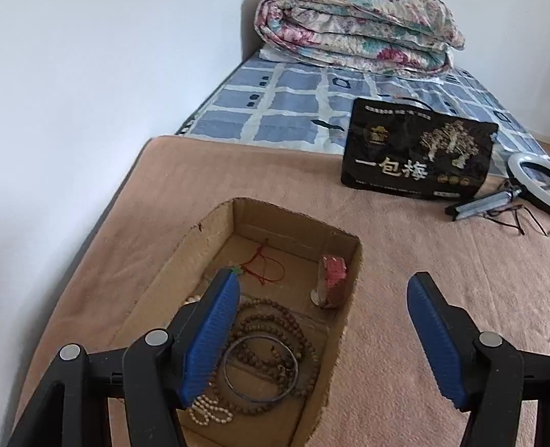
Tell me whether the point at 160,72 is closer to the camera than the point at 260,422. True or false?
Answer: False
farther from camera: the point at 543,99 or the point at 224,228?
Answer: The point at 543,99
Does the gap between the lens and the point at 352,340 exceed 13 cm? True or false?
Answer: True
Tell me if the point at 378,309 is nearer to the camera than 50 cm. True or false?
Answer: True
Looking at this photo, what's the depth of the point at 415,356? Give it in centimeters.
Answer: 30 cm
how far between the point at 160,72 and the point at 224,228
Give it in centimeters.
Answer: 36 cm
